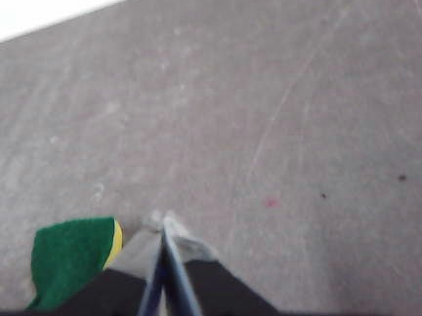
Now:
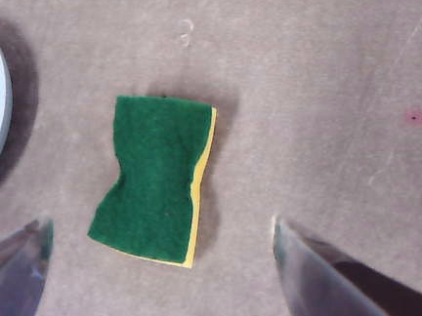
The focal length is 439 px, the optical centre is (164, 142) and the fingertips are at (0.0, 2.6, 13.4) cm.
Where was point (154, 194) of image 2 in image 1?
[65, 292]
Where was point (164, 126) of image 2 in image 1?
[74, 238]
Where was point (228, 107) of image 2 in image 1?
[133, 231]
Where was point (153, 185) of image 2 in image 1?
[64, 285]
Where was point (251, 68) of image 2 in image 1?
[149, 202]
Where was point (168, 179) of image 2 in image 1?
[78, 278]
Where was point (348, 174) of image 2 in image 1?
[233, 250]
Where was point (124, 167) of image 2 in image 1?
[40, 287]
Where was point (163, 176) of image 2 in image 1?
[73, 276]
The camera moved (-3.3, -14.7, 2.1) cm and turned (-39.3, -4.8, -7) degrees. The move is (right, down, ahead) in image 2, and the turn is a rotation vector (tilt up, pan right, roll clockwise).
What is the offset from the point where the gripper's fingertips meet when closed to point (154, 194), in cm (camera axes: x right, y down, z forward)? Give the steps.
Same point in image 1: (65, 292)
Lens distortion: small
With the camera's turn undone = (65, 292) rotated by (39.3, 4.8, 7) degrees = (105, -32)
Parallax in y = -32 − 194 = -226 px
Pixels from centre = -32 − 142 = -174 px
Depth = (focal length × move down − pixels from centre × move ahead) ÷ parallax = (439 × (-14.7) − (-174) × 2.1) ÷ (-226) = (-6453.3 − (-365.4)) ÷ (-226) = -6087.9 ÷ (-226) = 26.9 cm
Right of the camera = (x − centre x) × depth ÷ focal length = (154 − 164) × 26.9 ÷ 439 = -0.6 cm
Down from the camera = (y − centre y) × depth ÷ focal length = (194 − 142) × 26.9 ÷ 439 = 3.2 cm
From the fingertips = (right, down, depth) − fingertips = (-0.6, 3.2, 26.9) − (0.0, 2.6, 13.4) = (-0.6, 0.6, 13.5) cm
Would the fingertips close on that exact spot? no
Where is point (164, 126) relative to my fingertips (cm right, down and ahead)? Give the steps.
Same point in image 1: (74, 238)
Lens distortion: small
With the camera's turn undone = (74, 238) rotated by (39.3, 4.8, 7) degrees = (114, -91)
Parallax in y = -91 − 126 = -217 px
Pixels from centre = -91 − 142 = -233 px
Depth = (focal length × move down − pixels from centre × move ahead) ÷ parallax = (439 × (-14.7) − (-233) × 2.1) ÷ (-217) = (-6453.3 − (-489.3)) ÷ (-217) = -5964 ÷ (-217) = 27.5 cm
Right of the camera = (x − centre x) × depth ÷ focal length = (164 − 164) × 27.5 ÷ 439 = 0.0 cm
Down from the camera = (y − centre y) × depth ÷ focal length = (126 − 142) × 27.5 ÷ 439 = -1.0 cm
From the fingertips = (right, down, depth) − fingertips = (0.0, -1.0, 27.5) − (0.0, 2.6, 13.4) = (0.0, -3.6, 14.1) cm
Would the fingertips close on that exact spot? no
